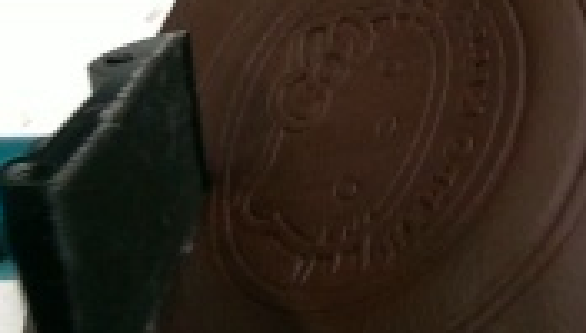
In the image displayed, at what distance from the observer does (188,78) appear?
0.100 meters

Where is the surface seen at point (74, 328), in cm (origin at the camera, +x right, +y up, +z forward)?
(-2.1, -1.6, 7.8)

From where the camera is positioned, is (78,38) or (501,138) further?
(78,38)

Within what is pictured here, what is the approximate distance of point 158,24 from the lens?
0.143 metres

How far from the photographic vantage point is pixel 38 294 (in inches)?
3.01

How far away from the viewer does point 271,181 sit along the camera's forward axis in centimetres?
9.9

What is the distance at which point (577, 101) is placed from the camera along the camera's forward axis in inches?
3.13

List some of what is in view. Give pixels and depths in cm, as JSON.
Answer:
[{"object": "pouch", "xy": [447, 131], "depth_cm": 8.7}]

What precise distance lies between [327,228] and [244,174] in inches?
0.64

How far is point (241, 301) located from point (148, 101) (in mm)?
28

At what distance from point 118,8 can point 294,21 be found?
57mm

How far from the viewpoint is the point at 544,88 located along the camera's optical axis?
0.268 ft

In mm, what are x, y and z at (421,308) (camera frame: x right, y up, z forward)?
(15, -16, 81)

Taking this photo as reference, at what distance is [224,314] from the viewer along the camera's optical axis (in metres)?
0.097

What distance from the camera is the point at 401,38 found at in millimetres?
95

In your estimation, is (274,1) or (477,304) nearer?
(477,304)

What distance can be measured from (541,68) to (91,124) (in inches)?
2.02

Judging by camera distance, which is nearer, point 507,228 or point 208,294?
point 507,228
